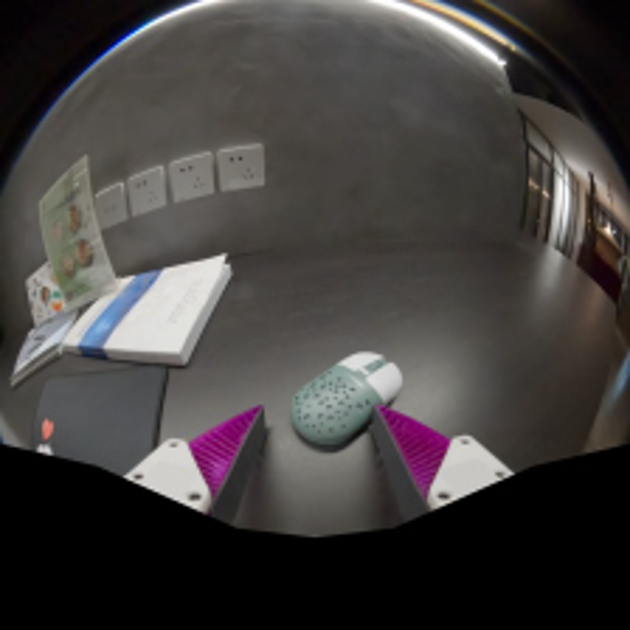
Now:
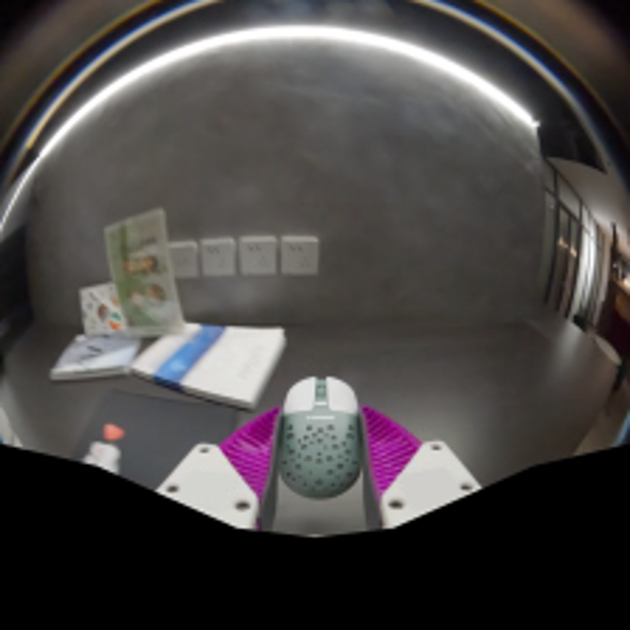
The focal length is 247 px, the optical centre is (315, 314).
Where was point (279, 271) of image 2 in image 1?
[218, 189]
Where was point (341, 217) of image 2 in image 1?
[288, 119]
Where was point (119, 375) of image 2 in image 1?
[55, 357]
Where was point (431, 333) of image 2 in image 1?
[414, 247]
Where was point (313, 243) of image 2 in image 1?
[256, 149]
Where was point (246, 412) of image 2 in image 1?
[178, 368]
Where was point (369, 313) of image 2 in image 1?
[336, 228]
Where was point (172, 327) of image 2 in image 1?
[106, 287]
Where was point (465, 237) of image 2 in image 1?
[438, 142]
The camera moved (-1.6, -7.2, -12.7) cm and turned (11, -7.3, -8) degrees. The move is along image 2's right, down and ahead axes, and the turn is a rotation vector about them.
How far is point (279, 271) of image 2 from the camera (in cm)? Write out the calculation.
Same point in image 1: (218, 189)
Lens distortion: too large to triangulate
Depth ≈ 59.5 cm
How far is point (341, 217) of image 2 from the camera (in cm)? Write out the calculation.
Same point in image 1: (288, 119)
Lens distortion: too large to triangulate
Depth ≈ 55.6 cm
